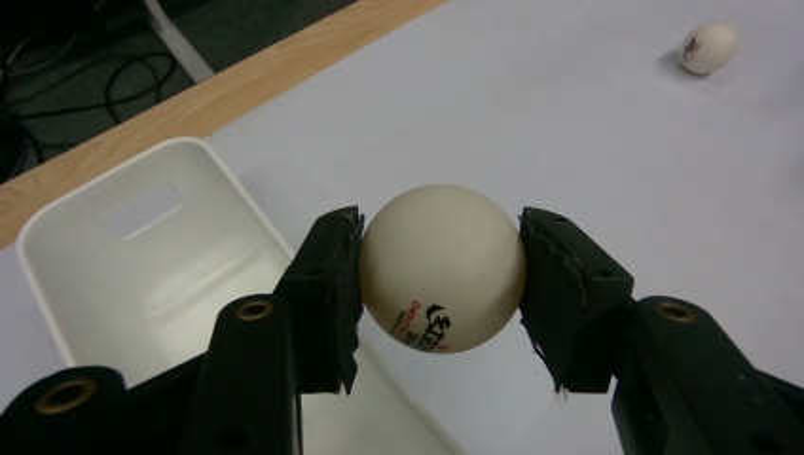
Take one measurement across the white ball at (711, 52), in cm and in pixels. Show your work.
Actual size ≈ 3.8 cm
Edge pixels: (699, 27), (719, 67)
Size in the image = √((719 − 699)² + (67 − 27)²) = 45 px
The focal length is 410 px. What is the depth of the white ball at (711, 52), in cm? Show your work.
Depth = focal length × actual size / size in the image = 410 × 3.8 / 45 = 34.6 cm
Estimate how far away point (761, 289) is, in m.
0.259
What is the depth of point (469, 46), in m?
0.396
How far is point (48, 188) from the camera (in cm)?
35.6
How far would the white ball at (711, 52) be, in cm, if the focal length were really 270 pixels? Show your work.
Depth = focal length × actual size / size in the image = 270 × 3.8 / 45 = 22.8 cm
